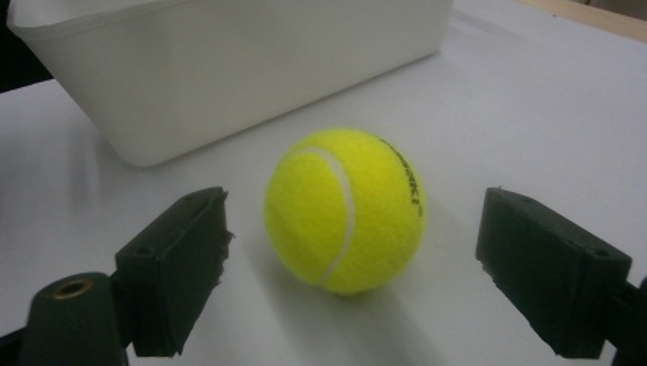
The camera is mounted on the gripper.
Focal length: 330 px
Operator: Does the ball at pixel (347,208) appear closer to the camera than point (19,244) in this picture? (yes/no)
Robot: Yes.
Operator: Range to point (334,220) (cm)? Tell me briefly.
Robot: The camera is separated from point (334,220) by 11cm.
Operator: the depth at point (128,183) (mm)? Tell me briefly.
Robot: The depth of point (128,183) is 211mm.
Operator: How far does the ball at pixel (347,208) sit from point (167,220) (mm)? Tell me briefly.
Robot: The 3D distance between point (167,220) and the ball at pixel (347,208) comes to 59mm.
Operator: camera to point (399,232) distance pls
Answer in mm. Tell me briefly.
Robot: Along the camera's viewing axis, point (399,232) is 115mm out.
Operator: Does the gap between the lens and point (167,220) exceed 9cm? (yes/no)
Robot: No.
